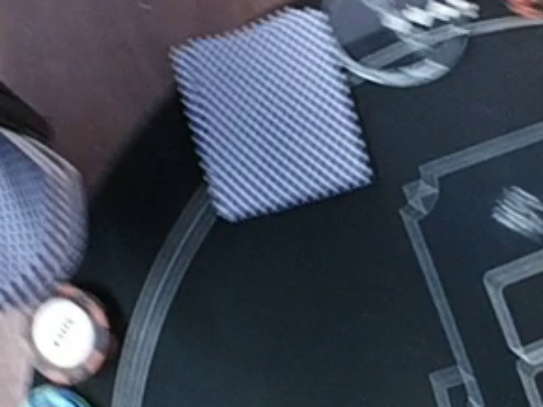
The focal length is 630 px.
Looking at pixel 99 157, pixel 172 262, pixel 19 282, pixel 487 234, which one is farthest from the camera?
pixel 99 157

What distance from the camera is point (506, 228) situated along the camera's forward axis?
0.23 m

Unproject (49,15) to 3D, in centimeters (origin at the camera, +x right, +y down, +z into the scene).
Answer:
(-12.0, -9.9, 31.6)

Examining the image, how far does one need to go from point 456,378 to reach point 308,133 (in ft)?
0.37

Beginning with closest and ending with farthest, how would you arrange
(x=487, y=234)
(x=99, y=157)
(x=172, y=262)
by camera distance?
(x=487, y=234) < (x=172, y=262) < (x=99, y=157)

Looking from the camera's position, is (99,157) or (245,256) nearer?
(245,256)

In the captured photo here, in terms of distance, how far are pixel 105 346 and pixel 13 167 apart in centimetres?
8.6

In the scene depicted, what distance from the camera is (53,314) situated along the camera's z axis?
0.823 ft

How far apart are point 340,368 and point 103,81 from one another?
0.17 meters

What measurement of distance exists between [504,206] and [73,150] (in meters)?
0.19

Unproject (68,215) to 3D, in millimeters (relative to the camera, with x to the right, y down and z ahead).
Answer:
(-64, 4, 194)

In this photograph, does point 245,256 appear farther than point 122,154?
No

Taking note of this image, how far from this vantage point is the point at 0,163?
19.6 cm

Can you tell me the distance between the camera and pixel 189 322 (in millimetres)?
249

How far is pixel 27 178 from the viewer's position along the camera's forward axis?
0.629 feet

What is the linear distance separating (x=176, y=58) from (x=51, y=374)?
0.15 meters

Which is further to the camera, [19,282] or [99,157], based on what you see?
[99,157]

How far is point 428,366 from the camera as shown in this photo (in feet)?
0.74

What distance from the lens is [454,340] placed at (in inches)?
8.93

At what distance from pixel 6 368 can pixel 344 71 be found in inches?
7.82

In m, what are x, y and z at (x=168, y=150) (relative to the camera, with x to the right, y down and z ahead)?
(-0.045, -0.023, 0.273)

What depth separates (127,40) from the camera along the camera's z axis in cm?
30.0

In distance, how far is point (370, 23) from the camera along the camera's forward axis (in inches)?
10.48
